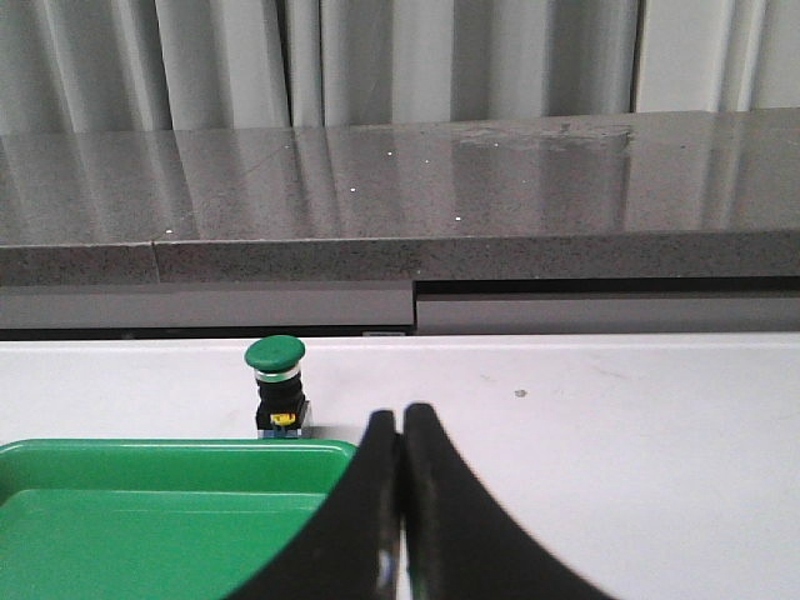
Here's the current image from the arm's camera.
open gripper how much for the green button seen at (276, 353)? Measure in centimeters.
3.7 centimeters
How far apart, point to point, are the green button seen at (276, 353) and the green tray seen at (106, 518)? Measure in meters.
0.138 meters
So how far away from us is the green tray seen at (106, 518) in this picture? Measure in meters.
0.372 meters
